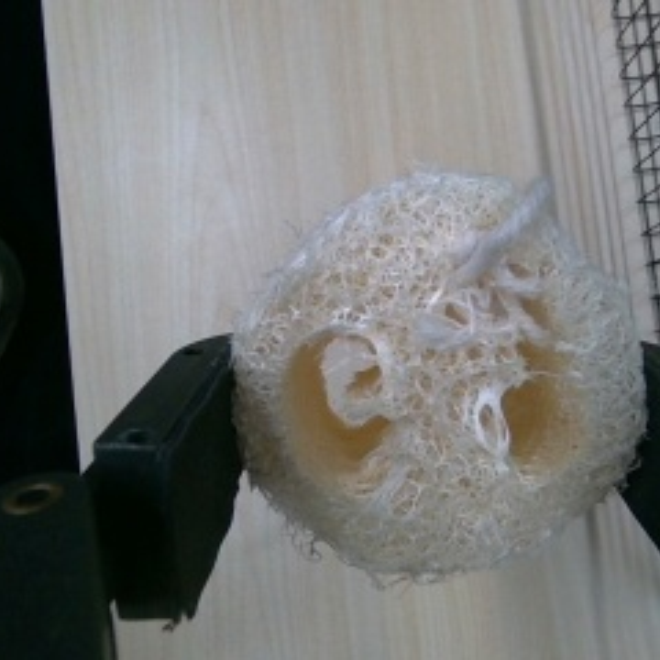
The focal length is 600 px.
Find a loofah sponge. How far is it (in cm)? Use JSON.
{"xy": [438, 378], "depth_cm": 8.0}
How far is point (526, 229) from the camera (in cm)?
8.1
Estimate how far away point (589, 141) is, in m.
0.246
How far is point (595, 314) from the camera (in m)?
0.082
